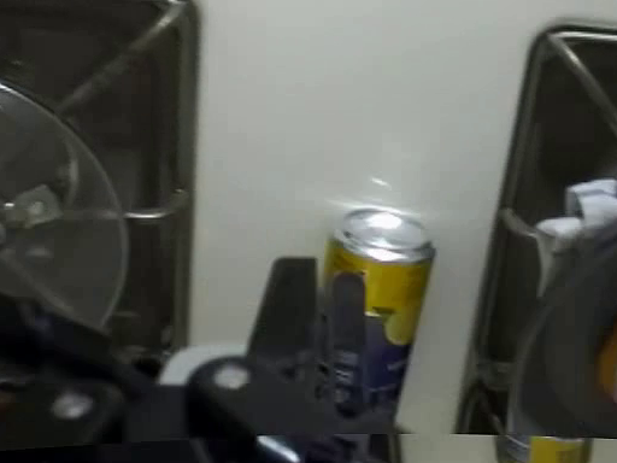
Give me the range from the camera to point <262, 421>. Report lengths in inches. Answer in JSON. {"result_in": 4.2}
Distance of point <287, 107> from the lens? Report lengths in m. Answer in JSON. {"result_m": 0.447}
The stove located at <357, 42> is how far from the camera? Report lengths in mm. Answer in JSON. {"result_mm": 433}
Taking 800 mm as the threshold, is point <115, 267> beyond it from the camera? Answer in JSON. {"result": false}
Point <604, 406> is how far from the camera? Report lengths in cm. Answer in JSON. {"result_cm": 49.7}
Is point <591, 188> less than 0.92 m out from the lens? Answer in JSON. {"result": true}
